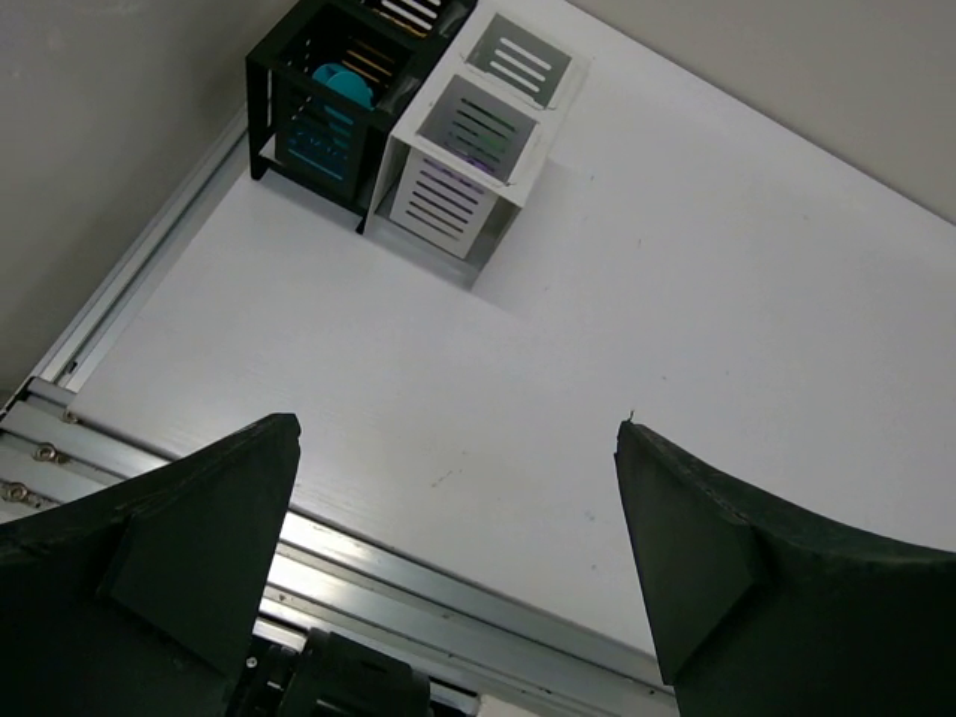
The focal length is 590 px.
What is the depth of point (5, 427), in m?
0.394
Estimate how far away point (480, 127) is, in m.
0.479
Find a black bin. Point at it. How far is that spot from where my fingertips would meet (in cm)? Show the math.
Where the fingertips would meet: at (454, 429), depth ~ 14.9 cm
Black bin: at (390, 44), depth ~ 44.4 cm
Forward = object depth - fingertip depth = 44.4 - 14.9 = 29.5 cm
Right of the fingertips ~ -6.0 cm
Down from the fingertips ~ -26.0 cm
Total distance = sqrt(forward**2 + right**2 + down**2) = sqrt(29.5**2 + (-6.0)**2 + (-26.0)**2) = 39.8 cm
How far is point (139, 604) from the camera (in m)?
0.081
